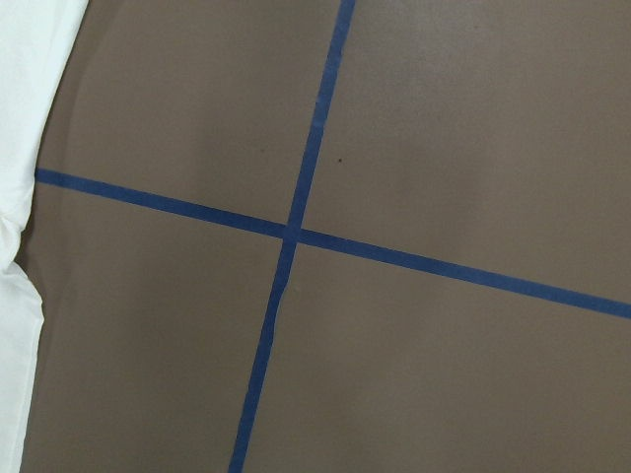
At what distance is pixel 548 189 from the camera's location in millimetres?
312

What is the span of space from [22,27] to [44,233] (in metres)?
0.15

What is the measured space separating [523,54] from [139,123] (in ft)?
0.89

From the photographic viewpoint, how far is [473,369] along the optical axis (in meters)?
0.31

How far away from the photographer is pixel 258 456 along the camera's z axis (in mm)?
319

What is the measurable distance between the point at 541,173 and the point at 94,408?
0.35 meters

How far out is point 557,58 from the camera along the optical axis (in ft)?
1.02

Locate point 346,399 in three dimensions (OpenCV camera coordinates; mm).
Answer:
(21, 114, 317)

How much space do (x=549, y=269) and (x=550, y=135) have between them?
0.09 m

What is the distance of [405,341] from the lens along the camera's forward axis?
1.035ft

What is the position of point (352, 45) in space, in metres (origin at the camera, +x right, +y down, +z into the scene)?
(0.025, -0.131, 0.316)

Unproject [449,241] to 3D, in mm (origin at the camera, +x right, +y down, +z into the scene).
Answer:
(91, 5, 314)

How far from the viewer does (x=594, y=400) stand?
1.025 feet

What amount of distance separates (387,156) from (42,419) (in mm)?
307

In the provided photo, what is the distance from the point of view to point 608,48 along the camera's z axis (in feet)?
1.02

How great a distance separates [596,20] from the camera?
311 mm

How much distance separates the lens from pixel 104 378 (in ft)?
1.05

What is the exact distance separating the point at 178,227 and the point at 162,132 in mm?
67
